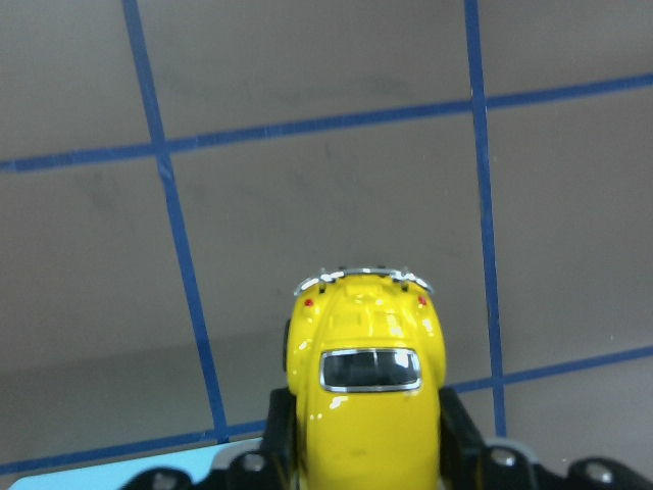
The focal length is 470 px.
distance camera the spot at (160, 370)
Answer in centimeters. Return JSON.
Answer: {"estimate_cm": 38}
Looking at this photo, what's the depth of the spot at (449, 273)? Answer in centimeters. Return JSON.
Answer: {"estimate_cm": 38}
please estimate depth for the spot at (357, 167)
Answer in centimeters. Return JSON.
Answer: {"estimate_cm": 36}
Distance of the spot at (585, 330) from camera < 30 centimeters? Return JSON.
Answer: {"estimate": false}
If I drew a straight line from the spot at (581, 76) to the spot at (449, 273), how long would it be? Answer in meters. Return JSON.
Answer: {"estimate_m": 0.18}
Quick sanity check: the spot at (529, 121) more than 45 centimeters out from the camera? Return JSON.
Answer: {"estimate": false}
